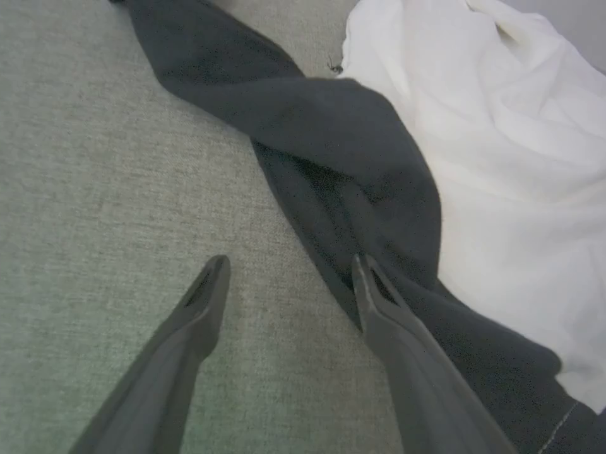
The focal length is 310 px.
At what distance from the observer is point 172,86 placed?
132 millimetres

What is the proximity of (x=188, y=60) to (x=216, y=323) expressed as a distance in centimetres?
10.8

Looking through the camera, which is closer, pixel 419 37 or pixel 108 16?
pixel 108 16

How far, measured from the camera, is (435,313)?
0.113 m

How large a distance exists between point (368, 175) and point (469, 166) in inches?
2.93

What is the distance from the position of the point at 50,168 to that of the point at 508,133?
0.711ft

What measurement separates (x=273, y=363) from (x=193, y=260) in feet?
0.148

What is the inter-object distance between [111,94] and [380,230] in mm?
125

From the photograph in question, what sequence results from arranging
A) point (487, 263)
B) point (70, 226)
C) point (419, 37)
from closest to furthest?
point (70, 226) < point (487, 263) < point (419, 37)

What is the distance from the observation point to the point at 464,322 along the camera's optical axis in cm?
11.3

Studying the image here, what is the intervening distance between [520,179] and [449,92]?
0.060 metres

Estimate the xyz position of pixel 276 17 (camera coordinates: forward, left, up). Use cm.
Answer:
(18.4, 1.6, 12.8)

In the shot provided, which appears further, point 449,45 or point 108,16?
point 449,45

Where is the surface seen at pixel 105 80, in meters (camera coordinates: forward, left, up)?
(0.130, 0.086, 0.064)

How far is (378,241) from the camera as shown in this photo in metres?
0.116

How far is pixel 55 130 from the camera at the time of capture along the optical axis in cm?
11.6

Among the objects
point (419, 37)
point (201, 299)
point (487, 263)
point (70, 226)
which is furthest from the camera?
point (419, 37)

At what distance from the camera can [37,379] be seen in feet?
0.290

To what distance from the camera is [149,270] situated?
0.347 ft

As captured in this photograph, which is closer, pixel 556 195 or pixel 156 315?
pixel 156 315

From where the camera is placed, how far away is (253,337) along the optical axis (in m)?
0.107

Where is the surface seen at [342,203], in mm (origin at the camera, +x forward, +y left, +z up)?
(122, -15, 9)

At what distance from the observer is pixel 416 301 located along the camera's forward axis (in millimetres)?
113
